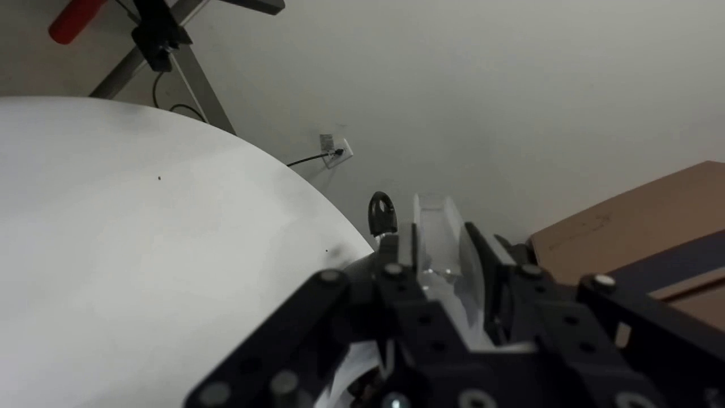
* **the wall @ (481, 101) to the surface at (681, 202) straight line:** 68.8 centimeters
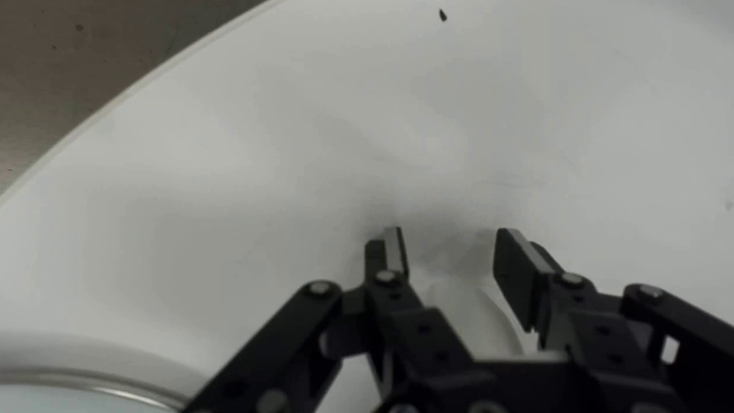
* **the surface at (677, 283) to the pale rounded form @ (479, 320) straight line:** 9.3 centimeters
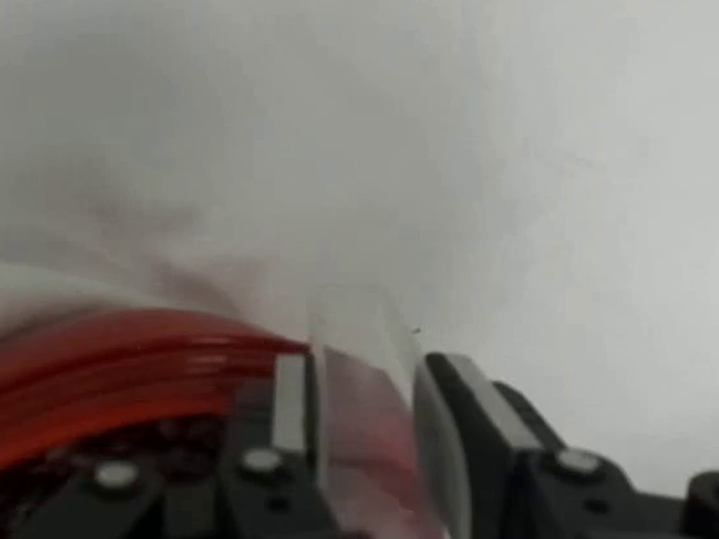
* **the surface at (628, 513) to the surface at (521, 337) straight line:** 17.2 centimeters
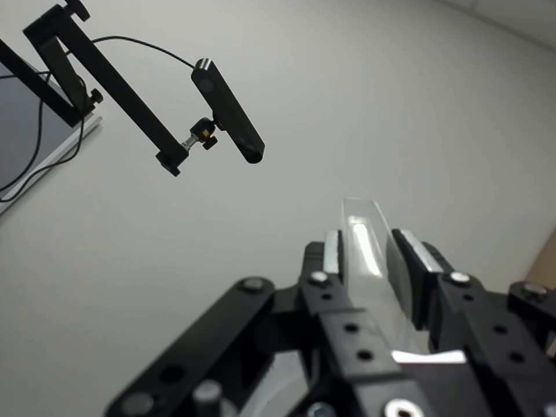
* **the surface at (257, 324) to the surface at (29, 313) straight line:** 162.8 centimeters
